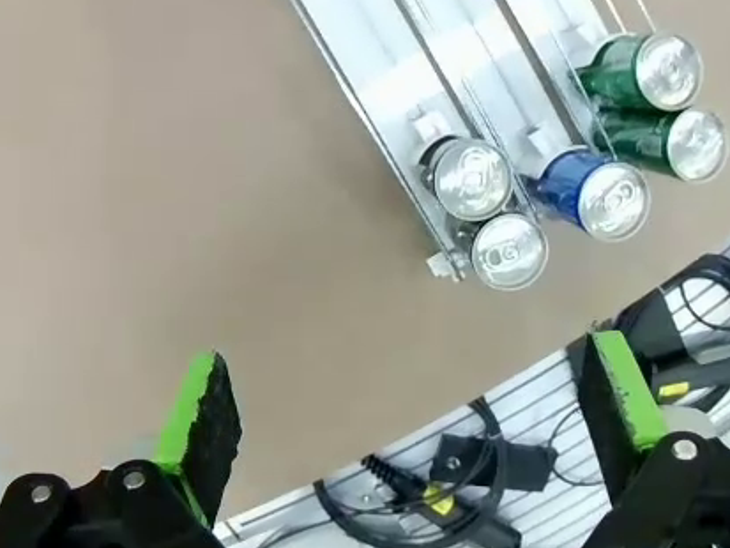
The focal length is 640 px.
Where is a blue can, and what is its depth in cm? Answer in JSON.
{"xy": [589, 188], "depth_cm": 39.2}
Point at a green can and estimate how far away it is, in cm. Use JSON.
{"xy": [683, 144], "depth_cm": 39.0}
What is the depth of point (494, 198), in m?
0.40
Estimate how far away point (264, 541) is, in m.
0.73
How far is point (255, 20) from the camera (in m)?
0.50
